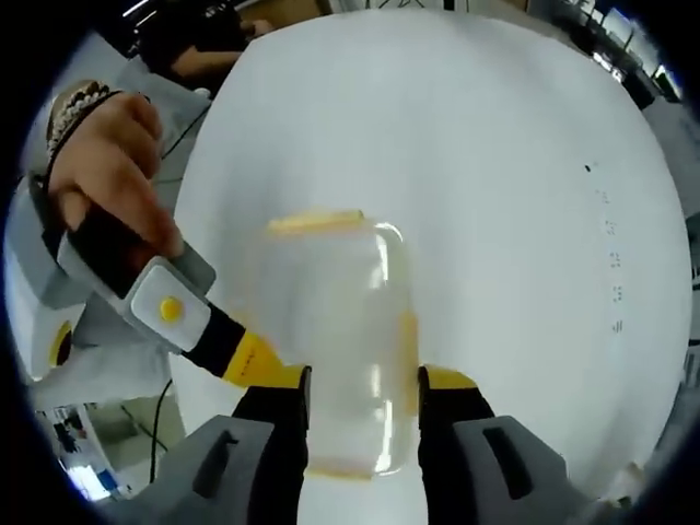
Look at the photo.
Query: How do the surface at (x=348, y=456) and the surface at (x=265, y=377) compare, which is closer to the camera?
Result: The surface at (x=265, y=377) is in front.
Query: How far back from the lens is the surface at (x=408, y=440)? Measure in mm.
Result: 172 millimeters or so.
Query: Under 300 millimeters from the camera, the surface at (x=444, y=296)? Write 1 for yes and 0 for no.
Result: 1
